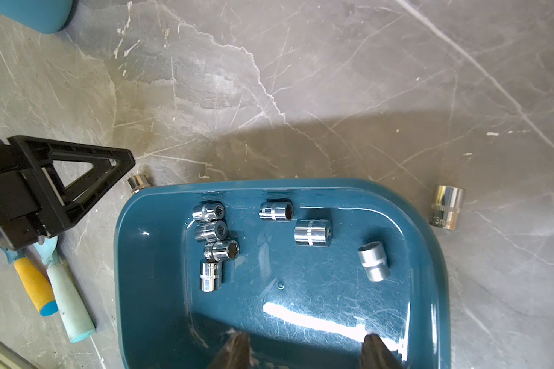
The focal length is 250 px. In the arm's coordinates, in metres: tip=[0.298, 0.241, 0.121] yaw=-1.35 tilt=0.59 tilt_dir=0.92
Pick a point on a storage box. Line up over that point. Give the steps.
Storage box: pixel (150, 249)
Spot straight below the gripper: (355, 269)
Error right in the picture ≈ -0.179 m
Error up in the picture ≈ 0.006 m
Picture right, in the arm's axes = (cos(yaw), sin(yaw)) = (cos(-1.35), sin(-1.35)) = (0.219, -0.976)
Picture up, in the arm's axes = (-sin(yaw), cos(yaw)) = (0.976, 0.219)
Move = error right × picture right + error up × picture up = -0.179 × (0.219, -0.976) + 0.006 × (0.976, 0.219) = (-0.033, 0.176) m
Goal = tip + move = (0.298, 0.241) + (-0.033, 0.176) = (0.265, 0.417) m
Length of the move = √((-0.033)² + 0.176²) = 0.179 m
Lined up before the move (within 0.02 m)? 0.179 ≥ 0.02, so no
